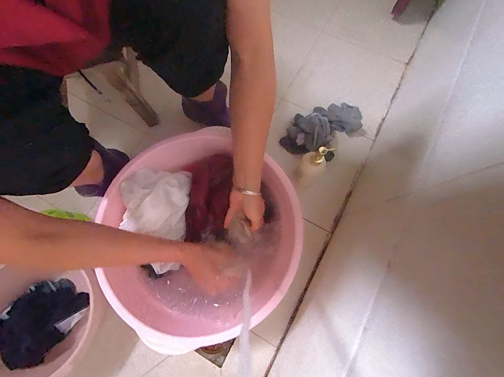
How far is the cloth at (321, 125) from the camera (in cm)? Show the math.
Edges: (279, 141), (361, 114)
Real span ≈ 24.6 cm
Apparent span = √((361 − 279)² + (141 − 114)²) = 86 px
Focal length ≈ 210 px
Distance from the camera = focal length × real span / apparent span = 210 × 24.6 / 86 = 60.1 cm
